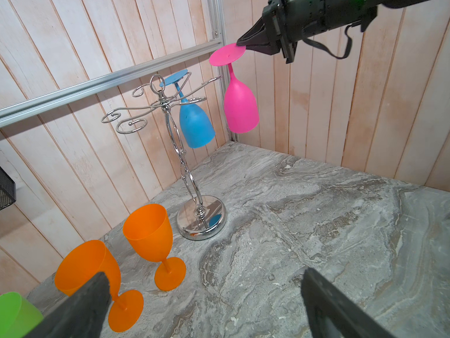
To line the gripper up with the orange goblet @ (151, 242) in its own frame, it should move 91 mm to the left and 174 mm down.
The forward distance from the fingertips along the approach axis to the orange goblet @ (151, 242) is 193 mm.
